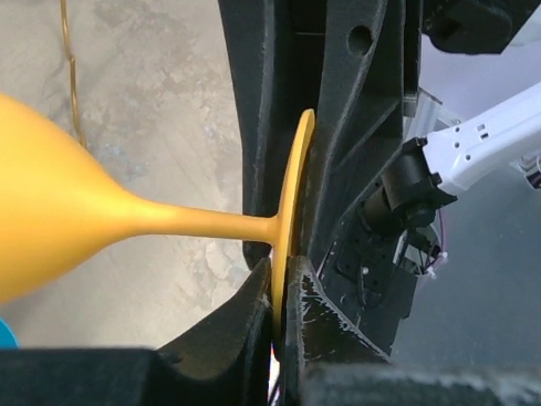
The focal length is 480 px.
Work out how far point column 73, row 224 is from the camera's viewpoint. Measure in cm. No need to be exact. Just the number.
14

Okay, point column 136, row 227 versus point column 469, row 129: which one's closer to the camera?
point column 136, row 227

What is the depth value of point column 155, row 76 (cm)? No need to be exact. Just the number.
63

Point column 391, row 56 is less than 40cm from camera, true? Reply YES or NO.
YES.

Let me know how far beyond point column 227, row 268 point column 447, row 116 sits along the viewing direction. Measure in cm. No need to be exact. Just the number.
25

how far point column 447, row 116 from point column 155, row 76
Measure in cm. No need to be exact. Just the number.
48

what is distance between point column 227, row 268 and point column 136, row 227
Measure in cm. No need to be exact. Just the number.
40

